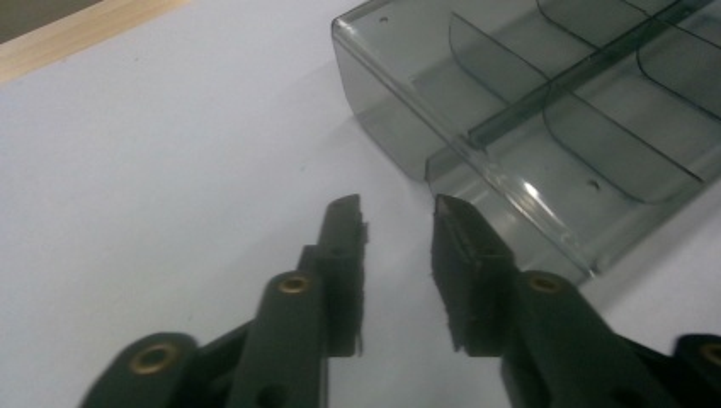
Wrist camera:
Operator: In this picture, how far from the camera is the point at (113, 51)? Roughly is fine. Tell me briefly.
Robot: About 0.23 meters from the camera.
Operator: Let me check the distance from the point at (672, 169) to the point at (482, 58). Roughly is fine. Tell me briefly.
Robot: They're about 0.10 meters apart.
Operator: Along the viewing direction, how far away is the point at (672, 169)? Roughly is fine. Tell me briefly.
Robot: About 0.15 meters from the camera.
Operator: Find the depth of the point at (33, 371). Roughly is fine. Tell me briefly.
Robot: Close to 0.14 meters.
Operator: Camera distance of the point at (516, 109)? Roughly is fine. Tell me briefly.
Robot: The depth is 0.17 meters.
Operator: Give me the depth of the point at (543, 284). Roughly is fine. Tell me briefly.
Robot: 0.07 meters.
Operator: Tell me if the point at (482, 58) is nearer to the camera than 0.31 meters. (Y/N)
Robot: Y
